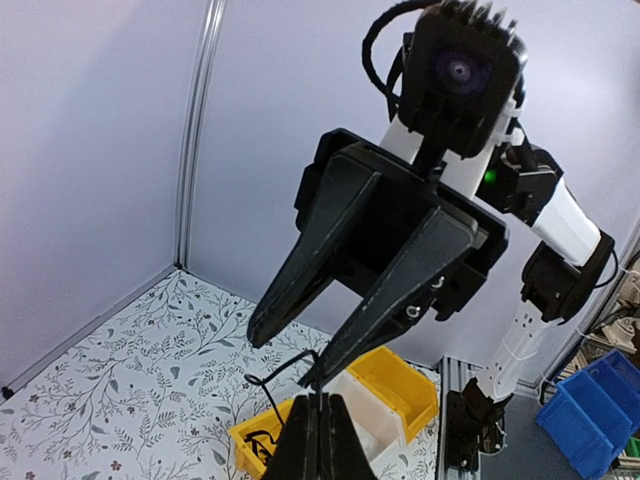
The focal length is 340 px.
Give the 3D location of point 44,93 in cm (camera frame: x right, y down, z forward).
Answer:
(-39.3, -20.4, 35.4)

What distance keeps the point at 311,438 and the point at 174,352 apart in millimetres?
621

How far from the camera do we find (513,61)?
7.9cm

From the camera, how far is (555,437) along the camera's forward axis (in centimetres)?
54.0

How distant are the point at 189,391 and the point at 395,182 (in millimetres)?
556

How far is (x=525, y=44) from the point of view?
0.50m

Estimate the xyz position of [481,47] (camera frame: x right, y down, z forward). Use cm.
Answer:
(4.8, -5.5, 8.1)

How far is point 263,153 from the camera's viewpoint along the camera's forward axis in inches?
28.52

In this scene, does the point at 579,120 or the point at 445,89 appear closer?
the point at 445,89

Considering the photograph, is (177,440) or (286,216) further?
(286,216)

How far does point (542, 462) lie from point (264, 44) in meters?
1.06

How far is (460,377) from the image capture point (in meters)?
0.71

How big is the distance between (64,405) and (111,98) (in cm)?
52.8

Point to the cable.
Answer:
(281, 367)

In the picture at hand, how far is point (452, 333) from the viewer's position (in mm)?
752

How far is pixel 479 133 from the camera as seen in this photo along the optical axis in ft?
0.34

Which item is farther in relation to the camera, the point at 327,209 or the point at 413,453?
the point at 413,453

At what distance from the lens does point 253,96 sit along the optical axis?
685mm
